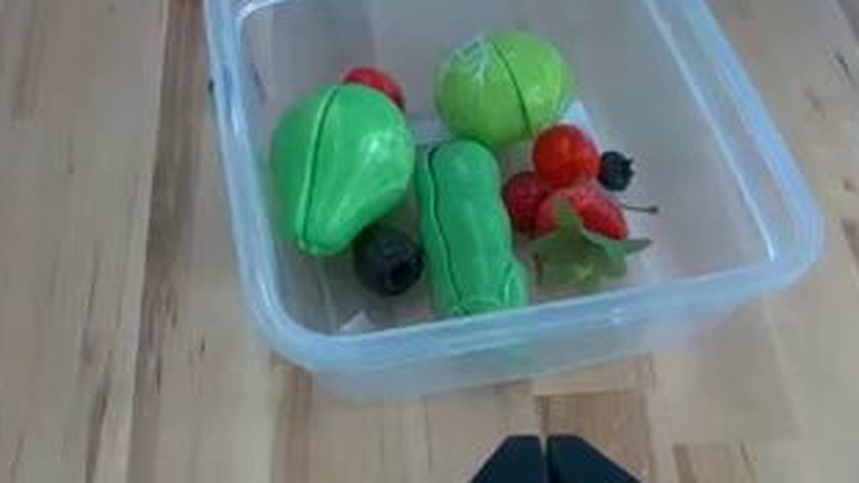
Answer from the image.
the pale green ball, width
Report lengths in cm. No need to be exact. 5
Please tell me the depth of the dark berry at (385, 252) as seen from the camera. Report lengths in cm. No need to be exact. 31
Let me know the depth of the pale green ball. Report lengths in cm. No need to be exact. 33
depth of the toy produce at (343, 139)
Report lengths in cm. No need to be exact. 30
